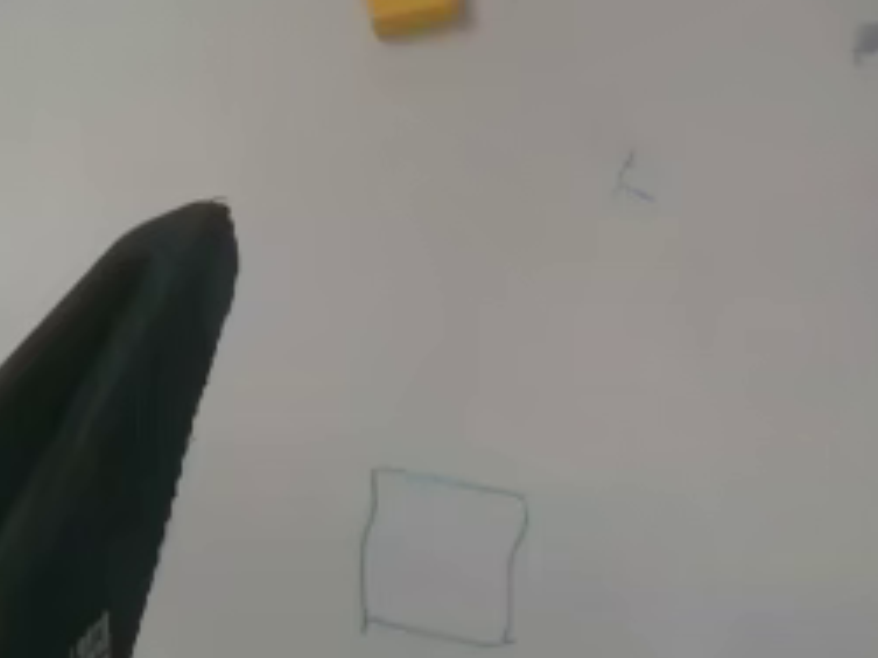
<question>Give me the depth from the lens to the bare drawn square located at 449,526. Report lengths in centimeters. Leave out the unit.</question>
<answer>35.8</answer>
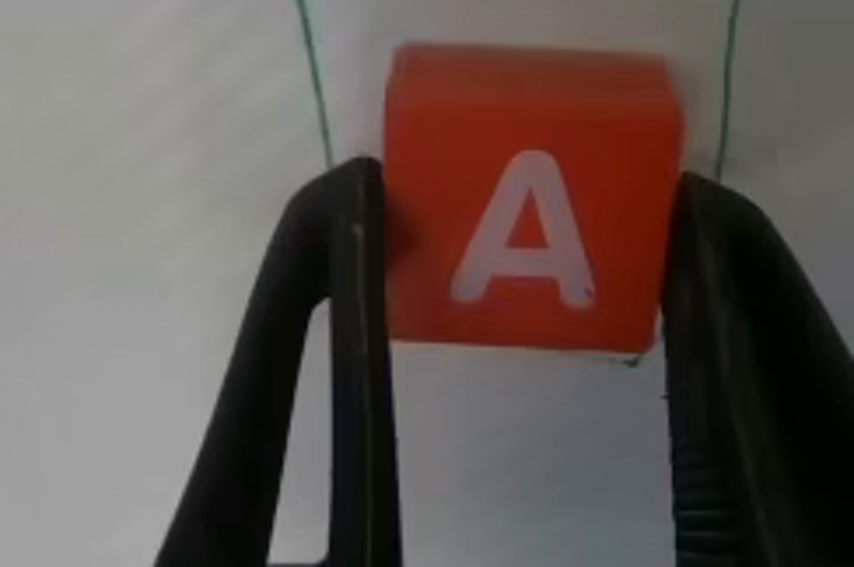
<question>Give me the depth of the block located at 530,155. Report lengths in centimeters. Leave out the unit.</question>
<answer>11.3</answer>
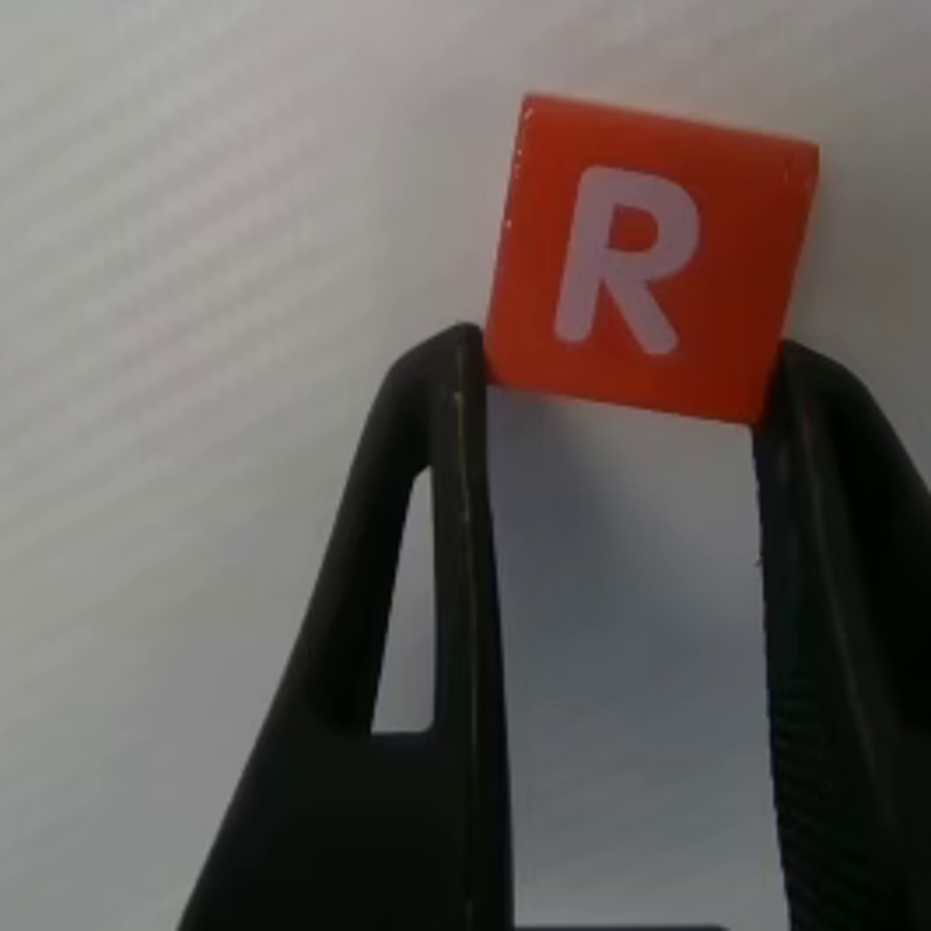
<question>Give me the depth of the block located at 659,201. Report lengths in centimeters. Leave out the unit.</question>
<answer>11.0</answer>
